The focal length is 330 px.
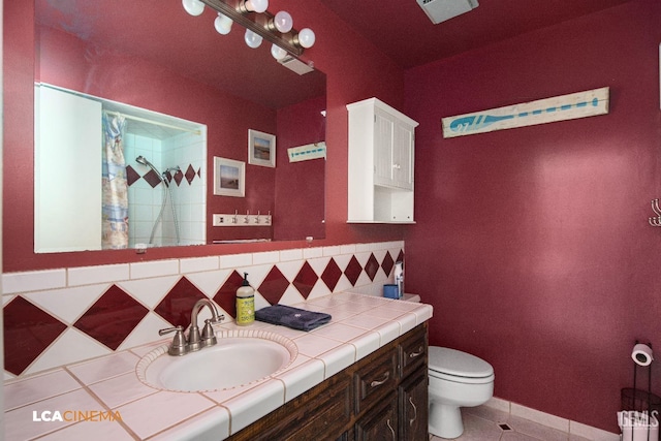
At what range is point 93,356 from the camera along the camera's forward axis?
102 centimetres

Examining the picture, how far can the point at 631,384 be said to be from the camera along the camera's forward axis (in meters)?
1.91

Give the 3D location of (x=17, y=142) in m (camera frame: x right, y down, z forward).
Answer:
(-0.86, -0.22, 0.91)

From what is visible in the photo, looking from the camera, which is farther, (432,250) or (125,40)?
(432,250)

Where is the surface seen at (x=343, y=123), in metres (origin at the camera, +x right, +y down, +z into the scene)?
(0.08, -0.61, 2.08)

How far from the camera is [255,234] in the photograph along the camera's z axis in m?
1.55

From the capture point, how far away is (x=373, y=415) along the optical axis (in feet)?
4.14

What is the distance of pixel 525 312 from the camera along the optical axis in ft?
7.27

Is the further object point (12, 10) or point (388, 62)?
point (388, 62)

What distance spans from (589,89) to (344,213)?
1.67 metres

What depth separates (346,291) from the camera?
2.09m

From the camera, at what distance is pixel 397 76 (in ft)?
8.79

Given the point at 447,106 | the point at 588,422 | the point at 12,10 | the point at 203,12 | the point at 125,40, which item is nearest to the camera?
the point at 12,10

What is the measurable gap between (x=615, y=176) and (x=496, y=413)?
5.57 feet

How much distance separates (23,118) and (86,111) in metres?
0.15

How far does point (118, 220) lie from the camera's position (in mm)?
1098

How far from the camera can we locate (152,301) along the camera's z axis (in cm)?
116

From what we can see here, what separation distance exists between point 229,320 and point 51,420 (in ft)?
2.30

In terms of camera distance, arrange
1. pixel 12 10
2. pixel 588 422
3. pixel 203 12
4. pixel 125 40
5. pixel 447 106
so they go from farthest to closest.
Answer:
pixel 447 106, pixel 588 422, pixel 203 12, pixel 125 40, pixel 12 10

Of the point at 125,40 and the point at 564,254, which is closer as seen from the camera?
the point at 125,40

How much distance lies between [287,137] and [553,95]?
175cm

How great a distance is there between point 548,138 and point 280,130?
5.65 feet

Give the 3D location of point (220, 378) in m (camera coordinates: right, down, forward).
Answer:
(-0.38, 0.54, 1.14)
